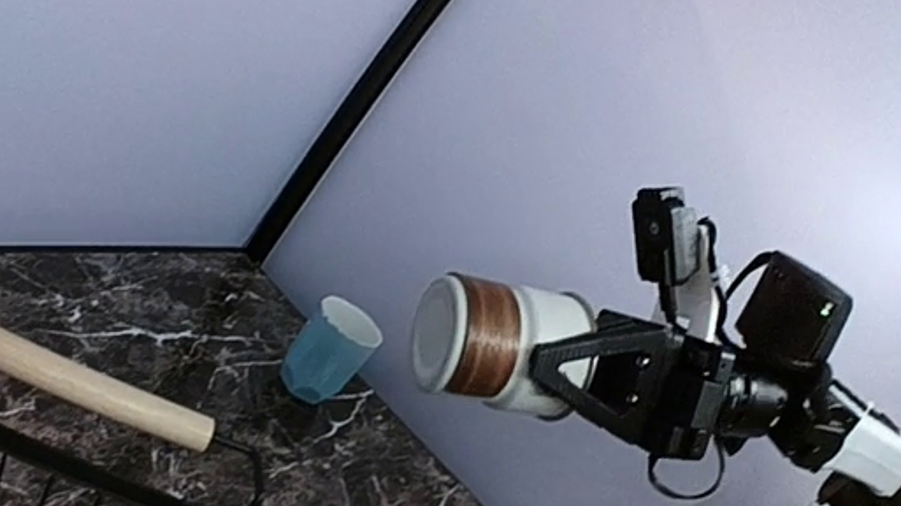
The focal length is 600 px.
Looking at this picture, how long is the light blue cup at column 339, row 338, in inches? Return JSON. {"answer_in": 5}
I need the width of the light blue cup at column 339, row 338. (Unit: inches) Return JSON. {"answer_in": 3}
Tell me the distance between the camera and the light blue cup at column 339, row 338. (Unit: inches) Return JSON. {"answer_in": 26}
